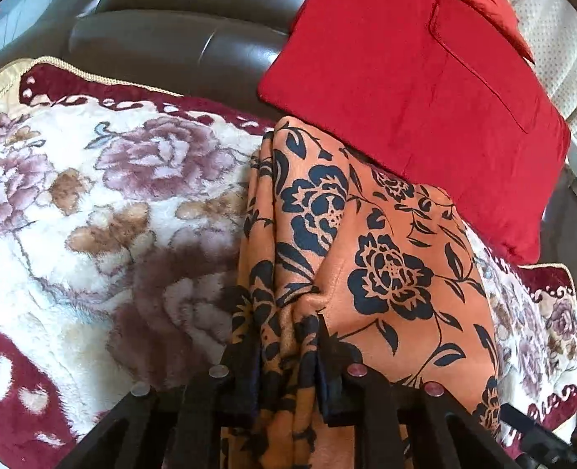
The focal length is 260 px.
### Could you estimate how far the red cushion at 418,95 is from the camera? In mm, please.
390mm.

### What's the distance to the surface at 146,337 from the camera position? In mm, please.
115mm.

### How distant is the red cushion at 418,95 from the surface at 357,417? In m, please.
0.510m.

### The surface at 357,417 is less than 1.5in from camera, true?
No.

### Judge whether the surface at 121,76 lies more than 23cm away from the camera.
Yes.

